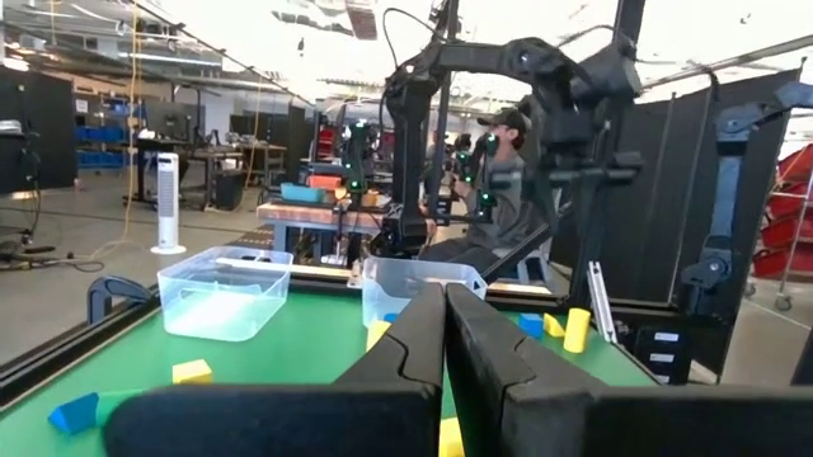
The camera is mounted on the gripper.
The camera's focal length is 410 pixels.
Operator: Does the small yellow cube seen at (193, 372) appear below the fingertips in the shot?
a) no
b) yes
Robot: b
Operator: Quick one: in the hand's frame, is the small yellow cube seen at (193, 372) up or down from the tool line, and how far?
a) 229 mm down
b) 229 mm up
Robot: a
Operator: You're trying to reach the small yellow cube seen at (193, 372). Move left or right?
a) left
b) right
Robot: a
